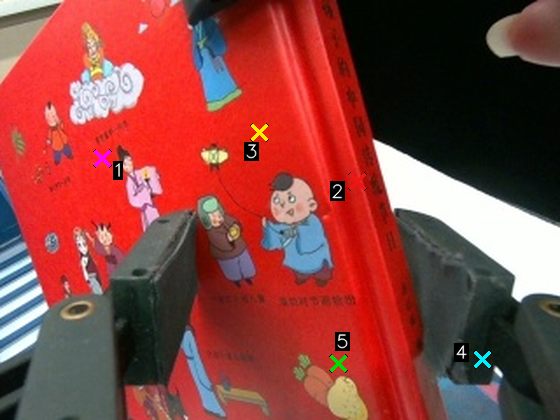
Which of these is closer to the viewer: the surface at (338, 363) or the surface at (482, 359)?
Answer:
The surface at (482, 359).
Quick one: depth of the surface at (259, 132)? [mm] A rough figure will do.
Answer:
Estimated at 87 millimetres.
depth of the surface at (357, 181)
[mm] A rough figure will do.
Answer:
Roughly 80 millimetres.
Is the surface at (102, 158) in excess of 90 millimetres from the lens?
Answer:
Yes.
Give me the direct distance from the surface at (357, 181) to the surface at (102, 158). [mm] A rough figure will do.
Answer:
My estimate is 106 millimetres.
